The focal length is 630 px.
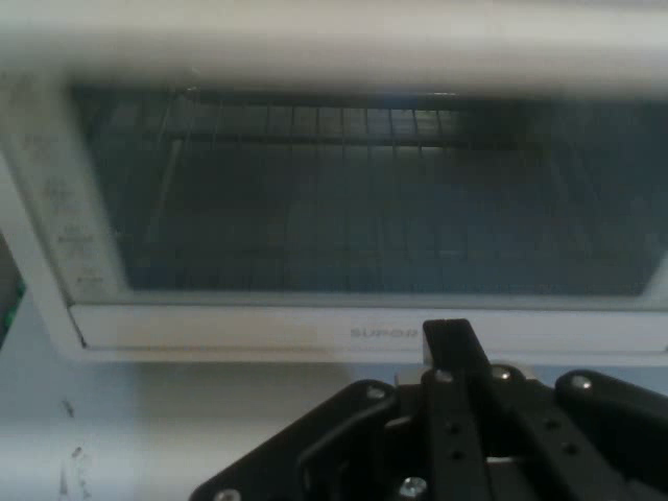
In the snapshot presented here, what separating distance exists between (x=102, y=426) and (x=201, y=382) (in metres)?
0.07

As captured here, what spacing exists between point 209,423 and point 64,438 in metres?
0.09

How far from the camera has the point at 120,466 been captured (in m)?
0.40

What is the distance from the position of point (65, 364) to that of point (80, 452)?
0.232ft

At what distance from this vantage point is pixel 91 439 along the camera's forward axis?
1.343ft

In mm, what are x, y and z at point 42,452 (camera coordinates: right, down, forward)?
(-184, 128, 400)

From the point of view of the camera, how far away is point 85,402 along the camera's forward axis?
0.43m

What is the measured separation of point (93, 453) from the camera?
1.321ft

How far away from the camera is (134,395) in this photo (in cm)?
43.3

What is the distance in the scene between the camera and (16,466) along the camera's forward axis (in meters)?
0.39

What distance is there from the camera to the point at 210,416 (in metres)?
0.43

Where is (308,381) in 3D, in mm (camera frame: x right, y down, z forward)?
(-19, 94, 450)

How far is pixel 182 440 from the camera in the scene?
0.41 m

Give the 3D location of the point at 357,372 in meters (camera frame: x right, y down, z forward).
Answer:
(0.016, 0.089, 0.457)

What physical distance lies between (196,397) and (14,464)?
116 millimetres

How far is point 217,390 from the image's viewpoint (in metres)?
0.44
